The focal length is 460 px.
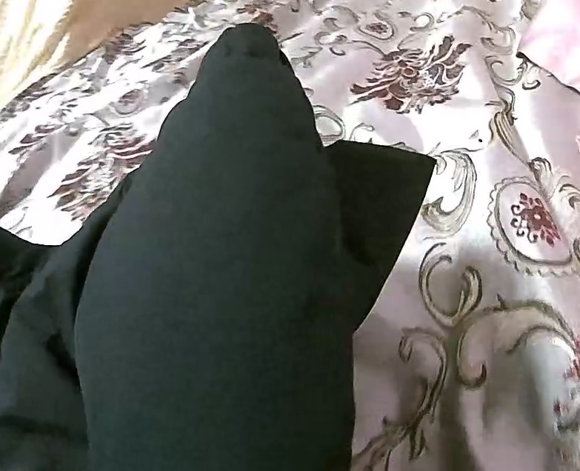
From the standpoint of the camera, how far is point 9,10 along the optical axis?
96.7cm

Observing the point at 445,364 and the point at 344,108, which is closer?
the point at 445,364

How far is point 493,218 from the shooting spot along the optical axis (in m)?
0.278

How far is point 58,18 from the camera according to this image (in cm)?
96.1

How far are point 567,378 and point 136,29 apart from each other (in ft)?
4.069

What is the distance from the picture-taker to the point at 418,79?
479mm

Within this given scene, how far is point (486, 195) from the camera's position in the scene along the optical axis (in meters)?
0.294

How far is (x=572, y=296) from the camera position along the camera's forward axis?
0.707ft

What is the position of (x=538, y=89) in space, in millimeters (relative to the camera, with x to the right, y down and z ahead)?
(244, -146, 376)

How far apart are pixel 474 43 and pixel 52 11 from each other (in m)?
1.005

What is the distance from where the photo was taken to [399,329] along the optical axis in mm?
258

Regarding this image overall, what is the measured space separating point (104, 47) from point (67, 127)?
1.786 feet

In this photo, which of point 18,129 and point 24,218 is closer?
point 24,218

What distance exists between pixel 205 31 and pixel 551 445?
37.88 inches

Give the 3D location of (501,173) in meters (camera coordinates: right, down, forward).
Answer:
(0.153, -0.049, 0.302)

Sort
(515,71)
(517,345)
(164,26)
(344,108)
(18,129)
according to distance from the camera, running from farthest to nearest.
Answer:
(164,26) → (18,129) → (344,108) → (515,71) → (517,345)

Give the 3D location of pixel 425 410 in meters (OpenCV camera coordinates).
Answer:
(0.072, 0.084, 0.214)

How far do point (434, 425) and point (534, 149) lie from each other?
0.781 ft

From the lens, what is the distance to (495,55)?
438 millimetres

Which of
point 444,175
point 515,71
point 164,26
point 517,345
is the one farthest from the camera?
point 164,26

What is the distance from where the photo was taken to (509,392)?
0.203 m

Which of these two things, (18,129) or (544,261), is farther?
(18,129)

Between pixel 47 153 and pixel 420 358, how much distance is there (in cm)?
55.8
